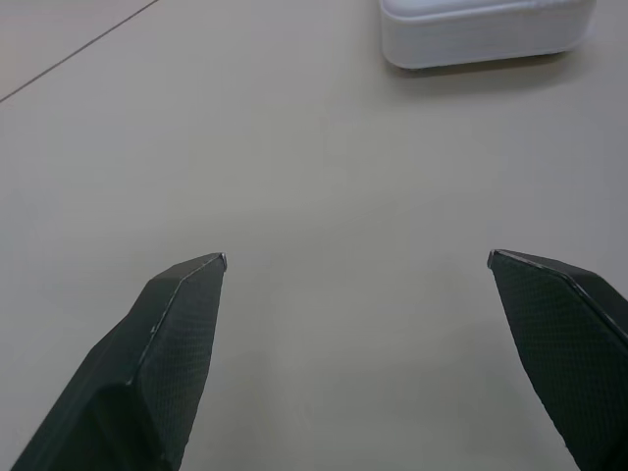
> What's the camera depth reading for the point at (535, 27), in centimetres?
14.3
> What's the distance between the point at (535, 27) and the point at (578, 67), in centimetres?
3.5
> How far off is the point at (160, 355) from whoever took this picture, in centimetres?
6.2
> please estimate depth for the point at (281, 369)
Give it in centimetres.
10.8
> When you look at this photo, can you tell me which of the two, the point at (578, 67) or the point at (285, 410), is positioned farther away from the camera that took it?
point at (578, 67)
> closest to cam between the point at (593, 394) and the point at (505, 263)?
point at (593, 394)
> If I drew a straight line from the point at (285, 410) to the point at (281, 369), how long would it be, in centimetres?
1.1
> How far apart, point to point, are the point at (593, 394) and the point at (160, 355), in centimetres?
7.2
